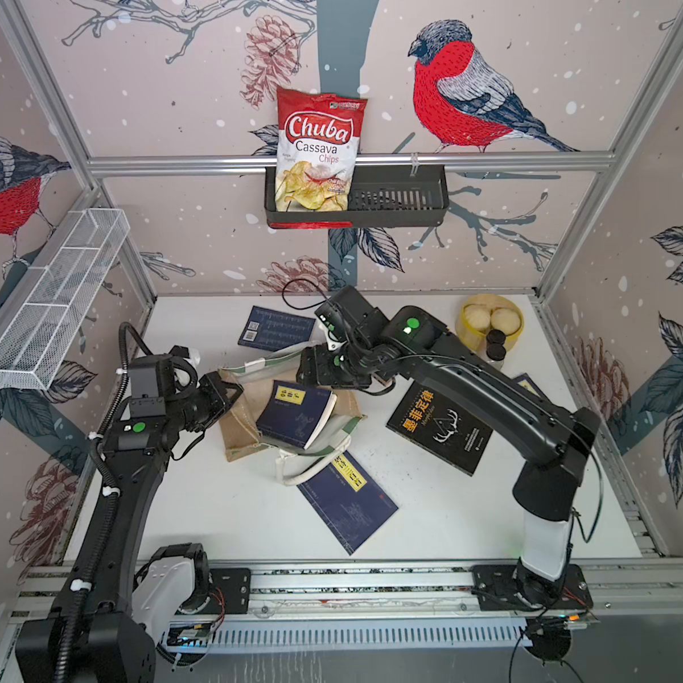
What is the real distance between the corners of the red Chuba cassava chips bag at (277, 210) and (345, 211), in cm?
15.0
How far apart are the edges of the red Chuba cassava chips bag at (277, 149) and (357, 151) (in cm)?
16.9
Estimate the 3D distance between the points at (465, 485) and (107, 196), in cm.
106.4
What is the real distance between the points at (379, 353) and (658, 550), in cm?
77.9
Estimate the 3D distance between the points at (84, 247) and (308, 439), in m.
0.634
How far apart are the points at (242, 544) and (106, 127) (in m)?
0.926
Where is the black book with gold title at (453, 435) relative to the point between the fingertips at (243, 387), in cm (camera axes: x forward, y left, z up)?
13.5, -44.0, -12.6
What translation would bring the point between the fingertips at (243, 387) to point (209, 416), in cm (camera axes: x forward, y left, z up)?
-9.4, 3.9, -3.5
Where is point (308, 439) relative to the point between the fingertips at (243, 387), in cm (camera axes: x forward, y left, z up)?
3.4, -12.1, -10.8
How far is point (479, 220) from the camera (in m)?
1.102
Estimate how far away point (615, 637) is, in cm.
71.1
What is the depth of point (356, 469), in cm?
87.8
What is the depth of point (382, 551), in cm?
79.5
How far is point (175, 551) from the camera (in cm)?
66.2
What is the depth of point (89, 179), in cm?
95.0
